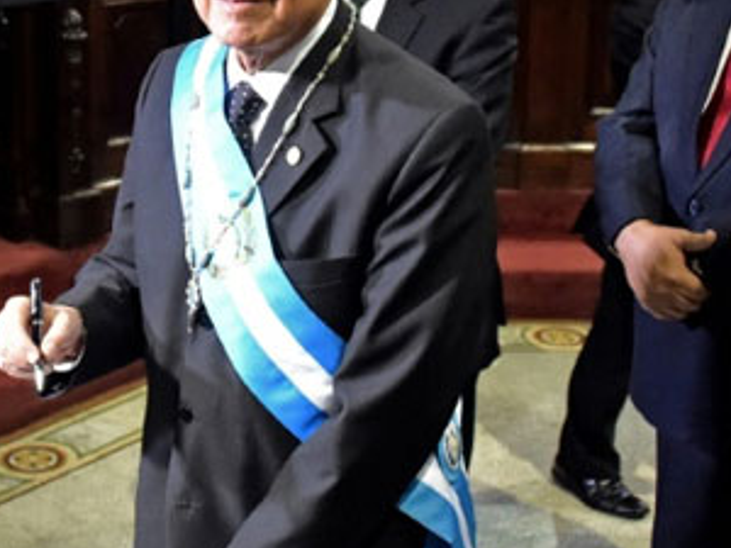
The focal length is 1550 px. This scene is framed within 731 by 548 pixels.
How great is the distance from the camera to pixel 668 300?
7.81 ft

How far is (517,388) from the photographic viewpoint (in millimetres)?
4237

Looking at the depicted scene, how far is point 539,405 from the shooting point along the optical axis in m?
4.14

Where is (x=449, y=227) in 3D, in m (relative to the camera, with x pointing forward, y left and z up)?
(1.58, -0.08, 0.05)

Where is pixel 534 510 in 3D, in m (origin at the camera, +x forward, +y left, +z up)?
(3.58, -0.38, -0.54)

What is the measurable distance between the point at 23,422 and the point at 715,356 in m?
1.99

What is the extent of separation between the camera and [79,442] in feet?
12.3

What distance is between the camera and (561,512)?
358cm

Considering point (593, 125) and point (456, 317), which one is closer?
point (456, 317)

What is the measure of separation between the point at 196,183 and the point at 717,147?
38.5 inches

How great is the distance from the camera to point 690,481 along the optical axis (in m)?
2.43

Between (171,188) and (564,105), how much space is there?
3469 millimetres

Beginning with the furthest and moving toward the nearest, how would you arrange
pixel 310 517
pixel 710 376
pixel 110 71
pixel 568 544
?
pixel 110 71 → pixel 568 544 → pixel 710 376 → pixel 310 517

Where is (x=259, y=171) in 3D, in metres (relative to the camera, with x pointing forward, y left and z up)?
(1.64, 0.11, 0.11)

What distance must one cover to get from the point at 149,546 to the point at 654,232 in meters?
0.98

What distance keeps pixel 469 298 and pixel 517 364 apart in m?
2.83

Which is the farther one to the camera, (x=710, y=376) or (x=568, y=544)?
(x=568, y=544)

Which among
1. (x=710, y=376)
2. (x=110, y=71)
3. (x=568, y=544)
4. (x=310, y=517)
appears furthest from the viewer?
(x=110, y=71)

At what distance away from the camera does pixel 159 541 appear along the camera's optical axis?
5.82 feet

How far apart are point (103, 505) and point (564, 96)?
7.53 ft

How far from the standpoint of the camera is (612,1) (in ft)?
16.5

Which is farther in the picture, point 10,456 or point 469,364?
point 10,456

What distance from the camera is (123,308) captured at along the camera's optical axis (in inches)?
70.7
